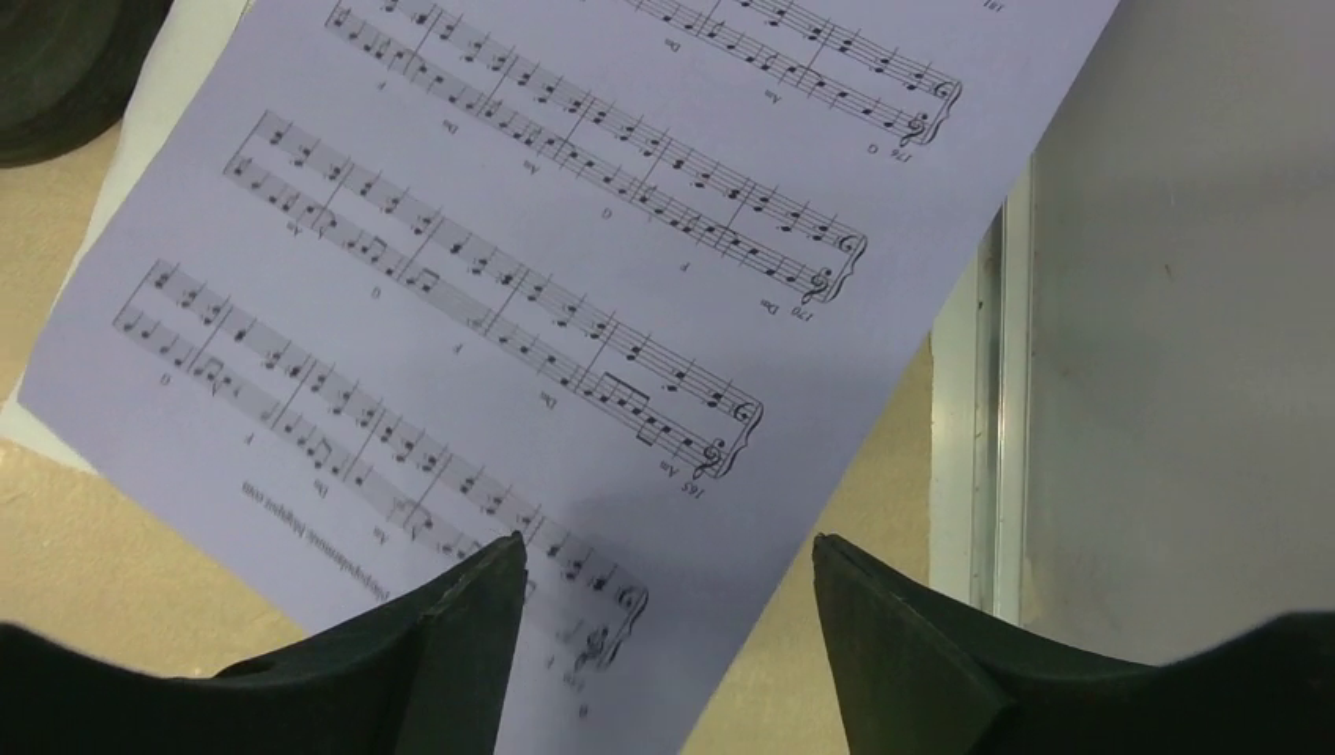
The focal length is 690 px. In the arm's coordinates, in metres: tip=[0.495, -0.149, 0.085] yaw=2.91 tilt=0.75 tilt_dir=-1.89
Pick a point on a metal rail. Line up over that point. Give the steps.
Metal rail: at (984, 394)
Going straight down, the gripper lands at: (653, 510)
Gap right in the picture ≈ 0.118 m
Gap up in the picture ≈ 0.034 m
Picture right, in the arm's axes = (cos(yaw), sin(yaw)) = (cos(2.91), sin(2.91)) = (-0.973, 0.230)
Picture up, in the arm's axes = (-sin(yaw), cos(yaw)) = (-0.230, -0.973)
Move = gap right × picture right + gap up × picture up = 0.118 × (-0.973, 0.230) + 0.034 × (-0.230, -0.973) = (-0.123, -0.006) m
Target = tip + move = (0.495, -0.149) + (-0.123, -0.006) = (0.372, -0.155) m
Length of the move = √((-0.123)² + (-0.006)²) = 0.123 m
Lined up already (within 0.02 m)? 0.123 ≥ 0.02, so no
